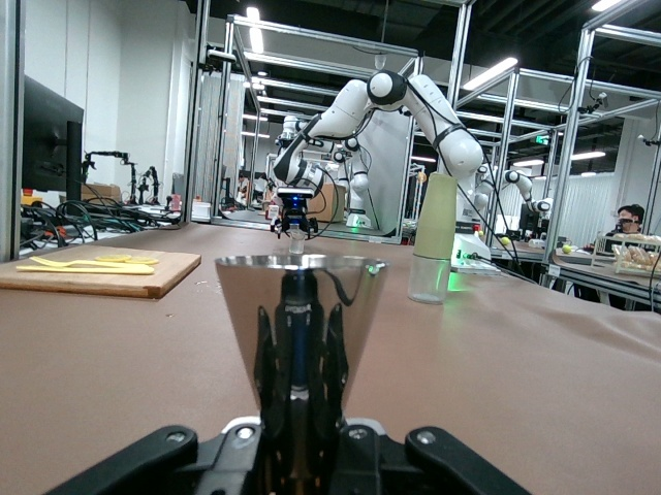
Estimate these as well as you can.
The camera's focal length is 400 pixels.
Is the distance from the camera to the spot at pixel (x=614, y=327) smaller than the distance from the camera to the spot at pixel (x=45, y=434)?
No.
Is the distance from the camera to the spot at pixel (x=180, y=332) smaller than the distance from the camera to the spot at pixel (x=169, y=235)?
Yes.
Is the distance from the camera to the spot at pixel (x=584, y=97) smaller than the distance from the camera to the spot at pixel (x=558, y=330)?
No.
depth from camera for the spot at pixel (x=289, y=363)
98mm.
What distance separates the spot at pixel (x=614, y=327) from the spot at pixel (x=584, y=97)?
1872mm.
